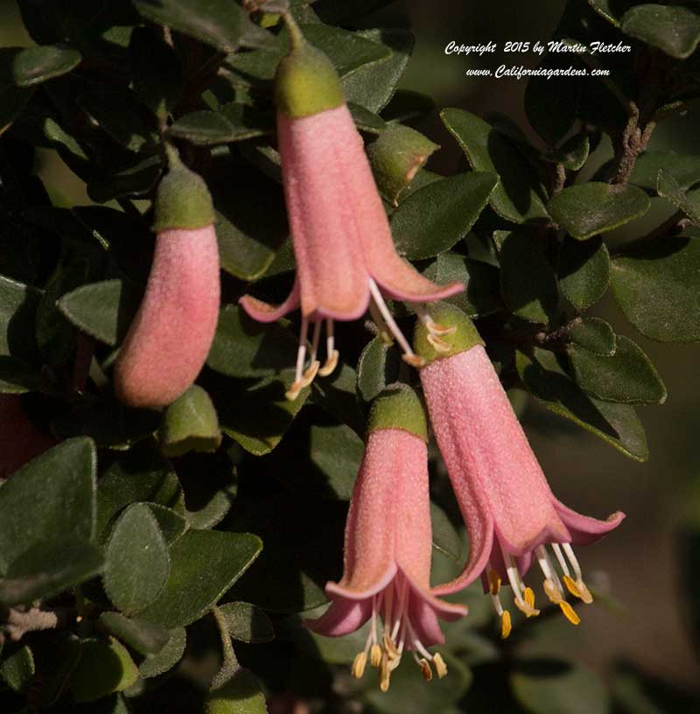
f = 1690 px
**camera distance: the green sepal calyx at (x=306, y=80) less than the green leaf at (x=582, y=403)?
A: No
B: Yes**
B

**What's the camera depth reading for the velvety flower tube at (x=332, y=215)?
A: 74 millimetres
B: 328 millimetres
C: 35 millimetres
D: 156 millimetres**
D

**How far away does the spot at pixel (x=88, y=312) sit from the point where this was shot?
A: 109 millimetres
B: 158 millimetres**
B

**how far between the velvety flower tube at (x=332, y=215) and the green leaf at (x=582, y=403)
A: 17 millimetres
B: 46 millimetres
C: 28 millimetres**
B

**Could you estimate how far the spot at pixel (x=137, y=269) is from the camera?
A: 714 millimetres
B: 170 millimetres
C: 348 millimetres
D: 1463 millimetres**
B

